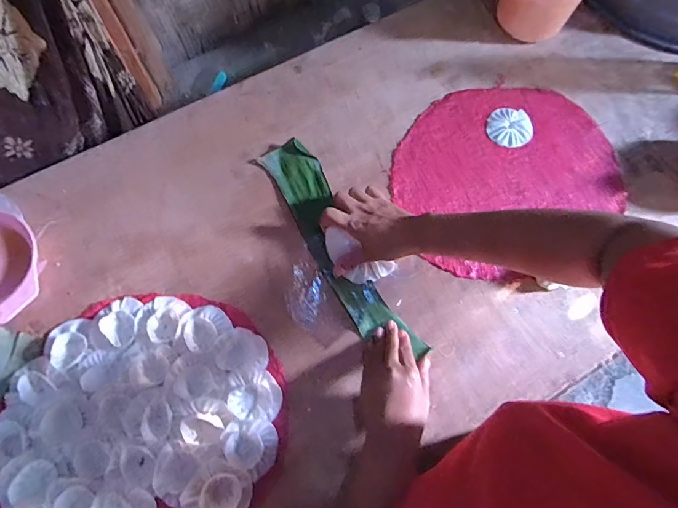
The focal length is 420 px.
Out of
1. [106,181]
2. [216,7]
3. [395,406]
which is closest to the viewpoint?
[395,406]

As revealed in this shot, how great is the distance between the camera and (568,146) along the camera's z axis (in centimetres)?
66.3

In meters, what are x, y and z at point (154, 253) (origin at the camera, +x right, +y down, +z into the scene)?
(-0.259, 0.000, 0.586)

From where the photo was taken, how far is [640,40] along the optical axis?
0.721 metres

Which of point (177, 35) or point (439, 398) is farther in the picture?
point (177, 35)

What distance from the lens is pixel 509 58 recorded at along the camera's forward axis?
705 mm

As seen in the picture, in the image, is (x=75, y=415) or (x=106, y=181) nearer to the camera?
(x=75, y=415)

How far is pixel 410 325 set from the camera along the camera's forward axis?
1.845 ft

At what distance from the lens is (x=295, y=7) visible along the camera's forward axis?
2.677 feet

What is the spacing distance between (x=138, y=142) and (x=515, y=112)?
0.596 m

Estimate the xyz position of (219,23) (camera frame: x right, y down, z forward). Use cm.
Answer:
(-22.1, -43.0, 77.9)

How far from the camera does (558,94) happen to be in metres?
0.688

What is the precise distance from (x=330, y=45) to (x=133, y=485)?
2.242 feet

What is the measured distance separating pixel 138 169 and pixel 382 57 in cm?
43.4

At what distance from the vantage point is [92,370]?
51.3cm

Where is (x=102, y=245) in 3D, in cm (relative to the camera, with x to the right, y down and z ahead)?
(-33.0, -1.2, 58.3)

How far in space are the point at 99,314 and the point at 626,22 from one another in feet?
3.124

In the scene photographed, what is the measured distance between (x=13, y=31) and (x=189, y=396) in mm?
467

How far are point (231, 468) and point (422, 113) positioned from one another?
57.4cm

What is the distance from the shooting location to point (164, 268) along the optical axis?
57.9 centimetres

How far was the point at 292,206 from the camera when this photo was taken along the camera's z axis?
2.017ft

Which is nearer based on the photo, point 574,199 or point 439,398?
point 439,398

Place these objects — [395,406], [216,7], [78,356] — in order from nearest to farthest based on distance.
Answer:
[395,406], [78,356], [216,7]
